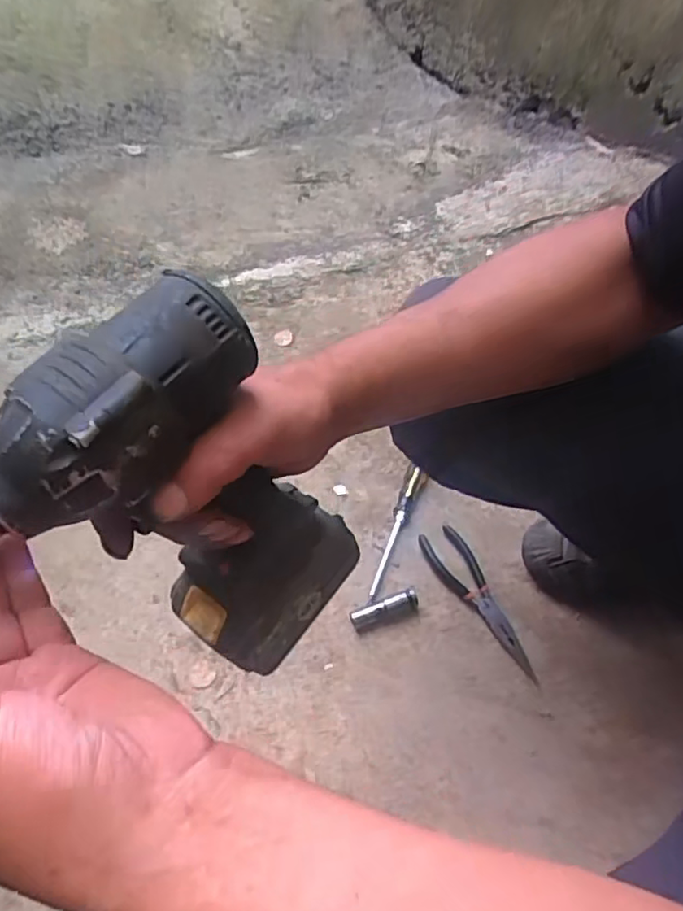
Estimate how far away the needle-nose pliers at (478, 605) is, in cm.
72.6
